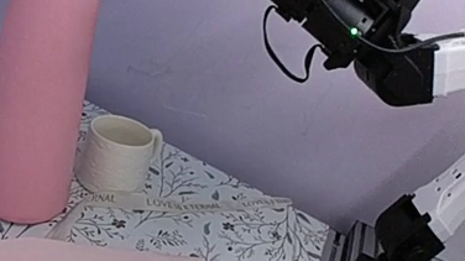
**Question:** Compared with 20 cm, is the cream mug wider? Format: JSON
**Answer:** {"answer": false}

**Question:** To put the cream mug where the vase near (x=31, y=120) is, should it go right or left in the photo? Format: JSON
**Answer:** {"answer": "left"}

